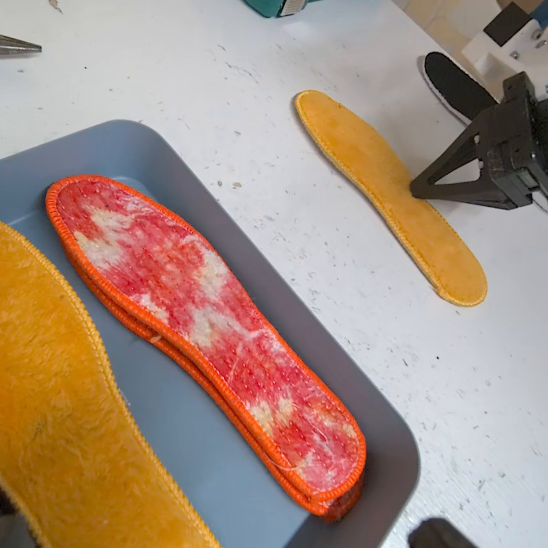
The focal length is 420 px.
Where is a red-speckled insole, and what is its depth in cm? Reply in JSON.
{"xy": [156, 272], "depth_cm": 25.1}
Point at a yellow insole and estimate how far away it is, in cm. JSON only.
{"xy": [349, 141], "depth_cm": 39.0}
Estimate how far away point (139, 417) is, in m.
0.23
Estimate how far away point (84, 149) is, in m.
0.27
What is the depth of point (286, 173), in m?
0.36
